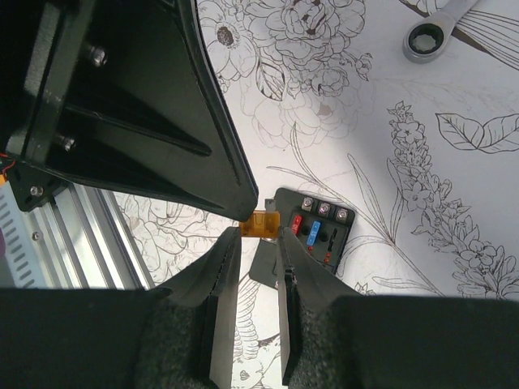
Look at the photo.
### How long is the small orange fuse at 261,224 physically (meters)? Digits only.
0.018

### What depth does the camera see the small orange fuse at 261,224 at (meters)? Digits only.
0.144

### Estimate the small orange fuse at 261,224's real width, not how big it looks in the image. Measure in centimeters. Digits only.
1.3

